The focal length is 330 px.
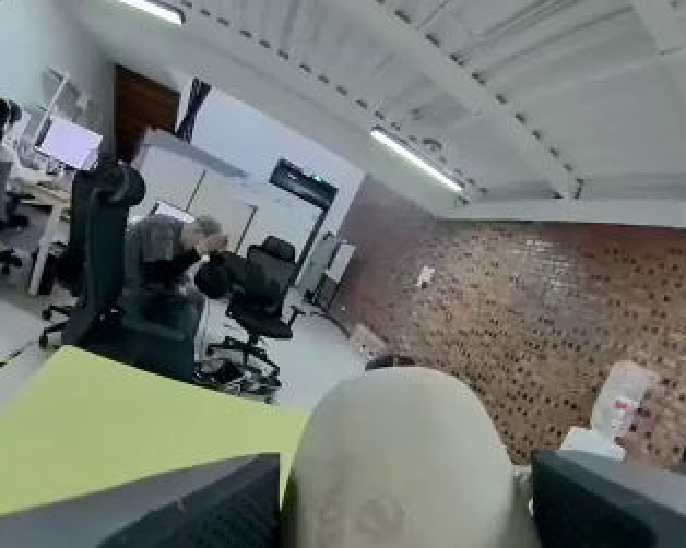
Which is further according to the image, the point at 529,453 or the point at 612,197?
the point at 612,197

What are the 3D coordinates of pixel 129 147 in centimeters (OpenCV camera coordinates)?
(-406.7, -239.5, 571.8)

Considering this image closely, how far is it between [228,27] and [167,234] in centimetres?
274.0

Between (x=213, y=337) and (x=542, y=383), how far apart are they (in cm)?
291.9

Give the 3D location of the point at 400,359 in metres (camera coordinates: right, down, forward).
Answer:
(0.535, 0.807, 2.995)

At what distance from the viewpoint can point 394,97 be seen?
122.58 inches

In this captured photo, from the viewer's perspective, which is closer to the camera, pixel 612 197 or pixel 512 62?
pixel 512 62

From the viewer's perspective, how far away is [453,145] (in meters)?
3.48

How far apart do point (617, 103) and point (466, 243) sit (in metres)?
2.52

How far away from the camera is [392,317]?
4.89 metres

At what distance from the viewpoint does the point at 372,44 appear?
2479mm

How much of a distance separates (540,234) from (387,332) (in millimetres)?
2642

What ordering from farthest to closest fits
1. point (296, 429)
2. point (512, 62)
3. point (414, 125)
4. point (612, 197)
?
point (414, 125) > point (612, 197) > point (512, 62) > point (296, 429)

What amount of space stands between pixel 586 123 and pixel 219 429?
284.3 centimetres

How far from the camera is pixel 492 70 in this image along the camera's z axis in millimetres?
2052

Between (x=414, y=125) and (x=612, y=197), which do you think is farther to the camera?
(x=414, y=125)

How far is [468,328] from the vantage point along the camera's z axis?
328.5 cm

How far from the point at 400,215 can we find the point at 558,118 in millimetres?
4106

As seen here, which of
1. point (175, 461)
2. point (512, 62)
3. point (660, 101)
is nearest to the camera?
point (175, 461)

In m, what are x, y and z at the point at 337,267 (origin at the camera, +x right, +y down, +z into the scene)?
(-0.120, -0.141, 6.935)

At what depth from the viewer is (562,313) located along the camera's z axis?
7.603ft

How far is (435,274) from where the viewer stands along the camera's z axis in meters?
4.29

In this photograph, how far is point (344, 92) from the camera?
3513mm
